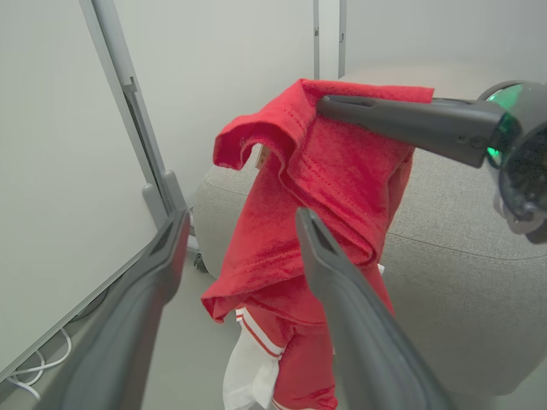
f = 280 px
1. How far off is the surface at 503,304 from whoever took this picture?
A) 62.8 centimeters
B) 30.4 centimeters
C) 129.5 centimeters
B
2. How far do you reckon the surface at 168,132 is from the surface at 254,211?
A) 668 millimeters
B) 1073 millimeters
A
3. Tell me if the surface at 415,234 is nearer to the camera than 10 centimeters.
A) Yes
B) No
B
